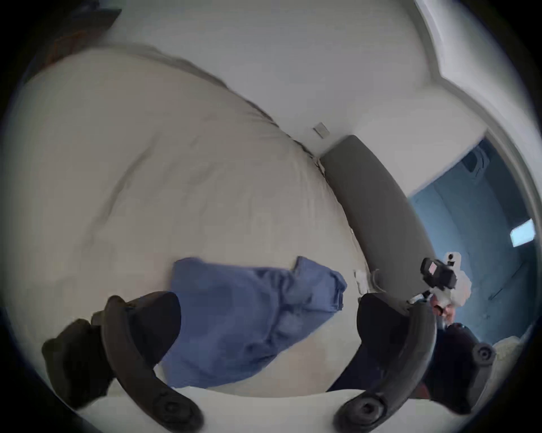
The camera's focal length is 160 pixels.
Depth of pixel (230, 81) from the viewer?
Around 81.2cm.

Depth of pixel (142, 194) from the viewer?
Around 16.6cm.

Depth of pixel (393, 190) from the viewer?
Around 95.1cm.

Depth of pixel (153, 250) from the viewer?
Around 14.9cm.

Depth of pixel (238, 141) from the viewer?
Around 43.5cm.

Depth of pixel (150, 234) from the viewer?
Around 15.4cm.

